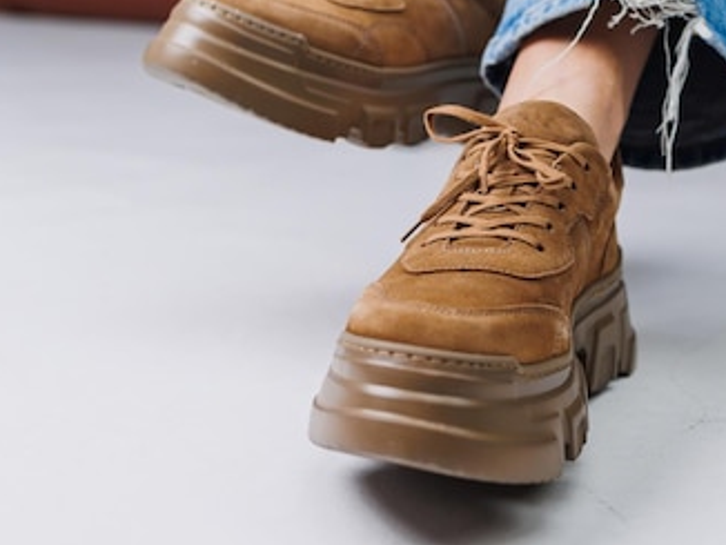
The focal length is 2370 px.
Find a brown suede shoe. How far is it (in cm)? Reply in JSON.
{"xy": [488, 308], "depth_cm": 100.1}
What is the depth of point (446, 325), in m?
0.987
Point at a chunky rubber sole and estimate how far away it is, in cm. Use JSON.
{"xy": [301, 76], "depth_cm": 123.2}
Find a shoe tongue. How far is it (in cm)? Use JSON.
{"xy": [548, 123], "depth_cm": 111.5}
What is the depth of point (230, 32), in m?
1.214
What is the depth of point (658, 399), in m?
1.121
